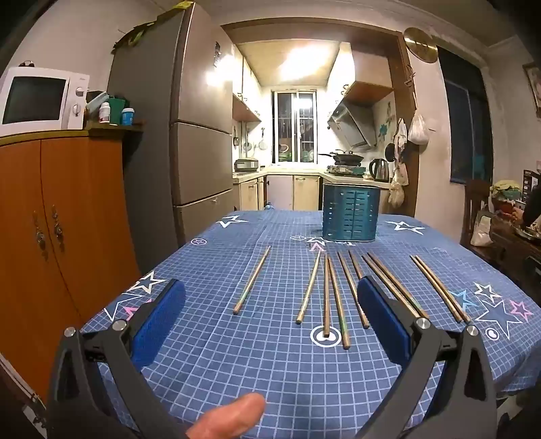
When you look at this picture and think about how far things are from the camera, which would you say is nearer, the spot at pixel (x=390, y=242) or the spot at pixel (x=262, y=130)?
Answer:
spot at pixel (x=390, y=242)
What distance separates the spot at pixel (x=286, y=179) from the camera? Use centimeters. Leave out the unit.
Answer:
307.5
How far is the spot at pixel (x=346, y=337) from where the picture was taken? Use centimeters. Leave out the unit.
Answer:
19.8
how far apart the spot at pixel (x=262, y=130) and the spot at pixel (x=346, y=337)
Use centimeters. Leave out the unit.
Answer:
357.7
How far does the spot at pixel (x=307, y=148) lie from the point of view of this shot? Use centimeters. Leave out the unit.
Answer:
345.3
Is the spot at pixel (x=208, y=334) in front of the spot at pixel (x=441, y=158), as seen from the camera? (yes/no)
Answer:
yes
What's the as-the-crow-flies distance from the spot at pixel (x=286, y=179) to the spot at pixel (x=208, y=334)? Use centimeters. Leave out the unit.
Answer:
298.4
For the log: distance between the spot at pixel (x=390, y=242) and the spot at pixel (x=441, y=158)? Use centimeters. Leave out the unit.
Answer:
132.8
